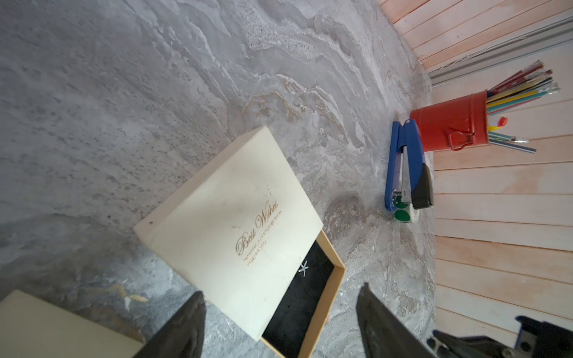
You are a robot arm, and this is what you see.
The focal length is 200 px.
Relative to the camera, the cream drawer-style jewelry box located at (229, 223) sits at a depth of 11.4 centimeters.
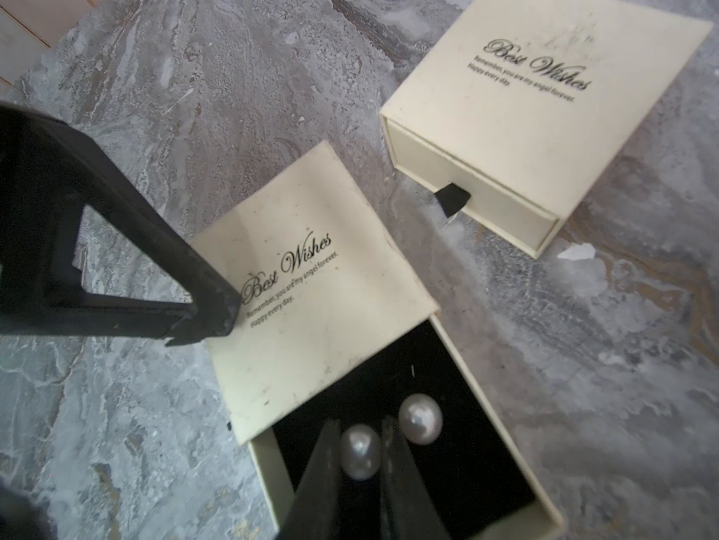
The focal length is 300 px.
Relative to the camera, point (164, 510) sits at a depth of 13.7 centimeters.
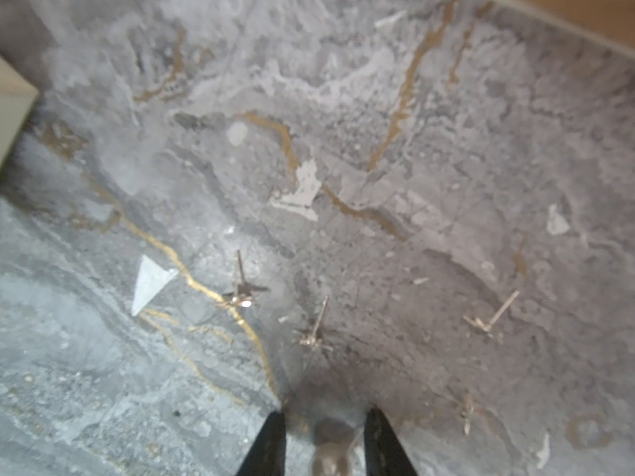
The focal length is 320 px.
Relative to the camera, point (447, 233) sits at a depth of 7.8 centimeters.
